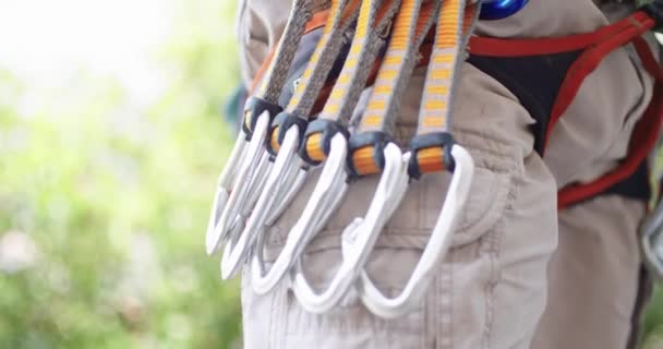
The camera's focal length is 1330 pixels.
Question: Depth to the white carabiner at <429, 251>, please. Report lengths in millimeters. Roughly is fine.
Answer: 621

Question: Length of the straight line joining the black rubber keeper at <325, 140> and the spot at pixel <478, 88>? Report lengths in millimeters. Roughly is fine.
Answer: 100

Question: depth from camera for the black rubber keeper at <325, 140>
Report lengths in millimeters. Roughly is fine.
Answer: 655

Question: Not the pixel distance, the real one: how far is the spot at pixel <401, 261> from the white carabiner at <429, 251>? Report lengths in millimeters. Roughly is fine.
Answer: 36

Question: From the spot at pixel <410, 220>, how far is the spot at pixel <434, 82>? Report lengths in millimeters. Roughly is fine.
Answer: 71

